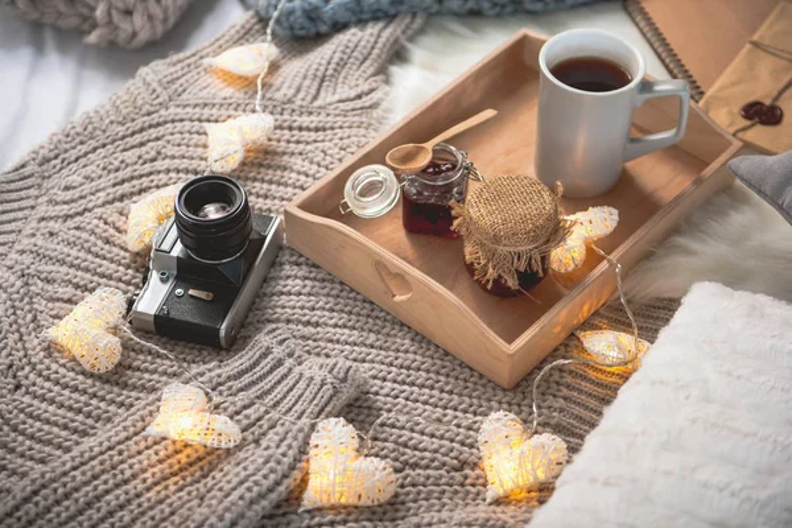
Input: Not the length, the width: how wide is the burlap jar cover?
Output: 7.9 cm
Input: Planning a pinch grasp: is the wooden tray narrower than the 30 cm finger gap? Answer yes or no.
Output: yes
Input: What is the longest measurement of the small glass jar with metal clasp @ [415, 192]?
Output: 11.1 cm
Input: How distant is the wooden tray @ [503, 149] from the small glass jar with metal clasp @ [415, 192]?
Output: 11.6 cm
